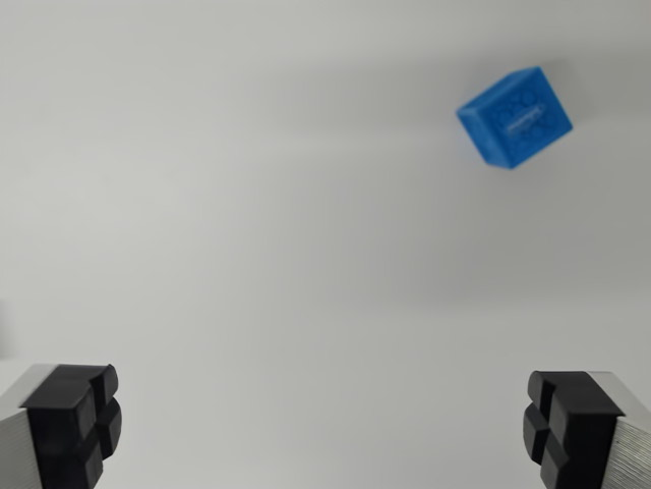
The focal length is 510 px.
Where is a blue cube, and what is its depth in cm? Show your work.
Position in the image: (516, 116)
Opposite edges: (474, 145), (555, 92)
Apparent span = √((555 − 474)² + (145 − 92)²) = 97 px
Actual span ≈ 7.1 cm
Distance = focal length × actual span ÷ apparent span = 510 × 7.1 ÷ 97 = 37.3 cm
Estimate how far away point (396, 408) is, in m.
0.49
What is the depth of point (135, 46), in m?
0.41
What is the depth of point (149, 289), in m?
0.45
